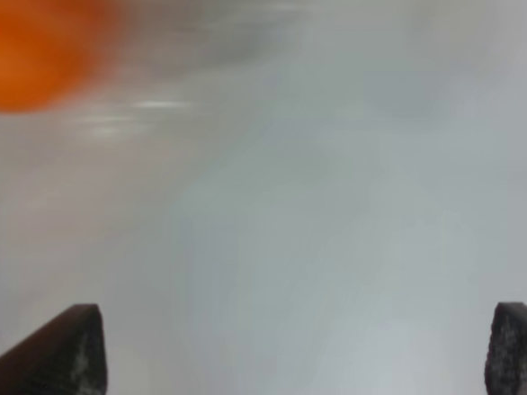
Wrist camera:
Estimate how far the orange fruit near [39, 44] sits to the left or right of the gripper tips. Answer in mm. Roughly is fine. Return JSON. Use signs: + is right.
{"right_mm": -88}
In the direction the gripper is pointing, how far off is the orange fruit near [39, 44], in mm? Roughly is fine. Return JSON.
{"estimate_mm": 103}
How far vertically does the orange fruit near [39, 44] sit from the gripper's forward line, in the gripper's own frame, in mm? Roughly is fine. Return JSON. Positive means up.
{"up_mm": 52}
